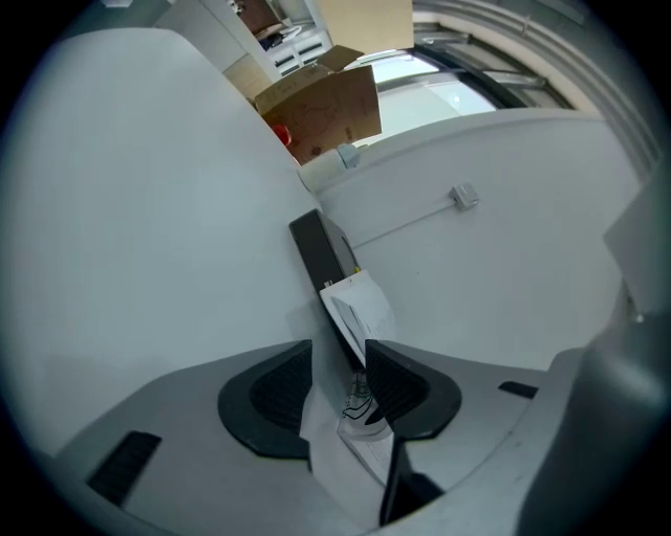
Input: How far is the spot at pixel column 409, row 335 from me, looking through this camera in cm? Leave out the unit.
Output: 47.9
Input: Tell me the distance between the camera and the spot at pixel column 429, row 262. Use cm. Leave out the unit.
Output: 48.5
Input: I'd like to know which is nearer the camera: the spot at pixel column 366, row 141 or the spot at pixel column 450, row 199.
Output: spot at pixel column 450, row 199
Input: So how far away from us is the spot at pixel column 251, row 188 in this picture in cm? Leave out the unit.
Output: 16.4
